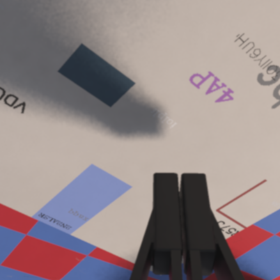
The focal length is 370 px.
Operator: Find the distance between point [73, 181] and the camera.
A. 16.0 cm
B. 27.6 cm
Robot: A
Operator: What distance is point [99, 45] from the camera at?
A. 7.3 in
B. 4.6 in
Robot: B
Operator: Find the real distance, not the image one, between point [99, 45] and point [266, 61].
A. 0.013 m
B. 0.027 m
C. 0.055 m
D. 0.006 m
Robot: C
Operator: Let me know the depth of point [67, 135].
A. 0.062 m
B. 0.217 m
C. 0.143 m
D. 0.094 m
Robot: C
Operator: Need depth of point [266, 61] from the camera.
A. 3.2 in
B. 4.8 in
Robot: B
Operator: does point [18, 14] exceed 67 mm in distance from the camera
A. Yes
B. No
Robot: A
